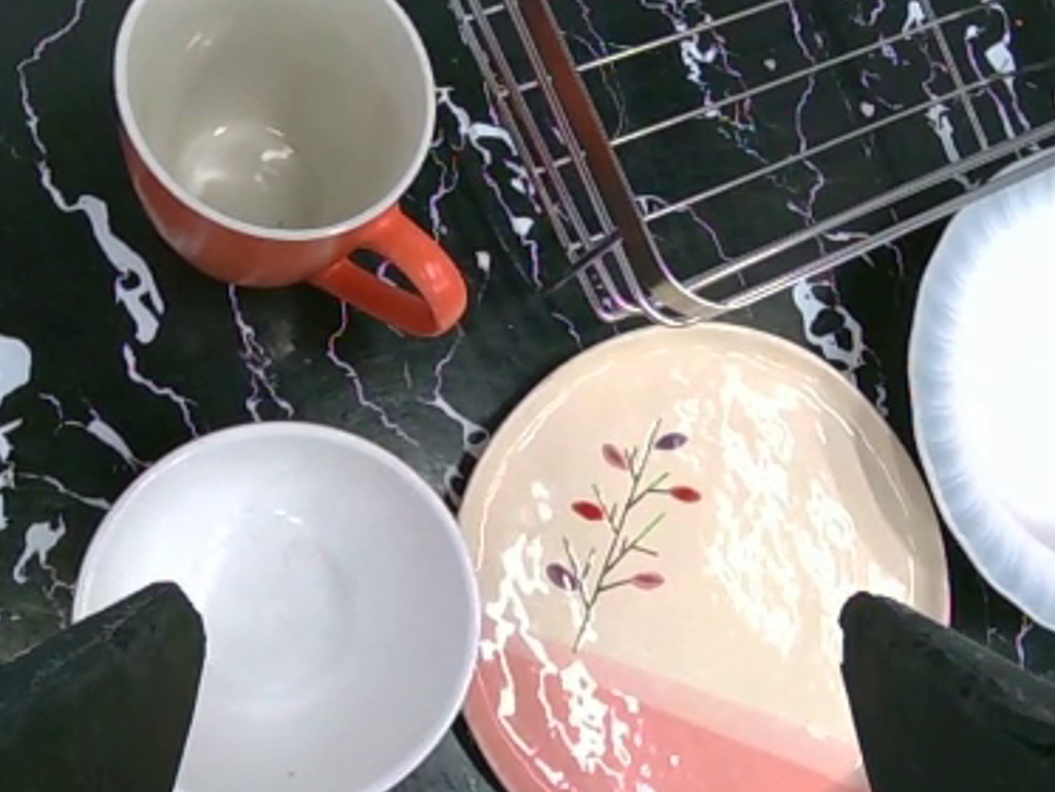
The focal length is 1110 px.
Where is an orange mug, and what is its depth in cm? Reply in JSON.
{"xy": [272, 80], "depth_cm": 34.7}
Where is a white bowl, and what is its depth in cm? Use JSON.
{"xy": [318, 555], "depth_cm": 36.4}
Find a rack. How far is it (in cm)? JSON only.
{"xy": [770, 15], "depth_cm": 46.0}
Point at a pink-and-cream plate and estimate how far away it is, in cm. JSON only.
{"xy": [677, 513], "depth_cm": 42.0}
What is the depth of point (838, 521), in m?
0.442
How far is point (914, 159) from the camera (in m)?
0.478
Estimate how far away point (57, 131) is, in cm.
36.5
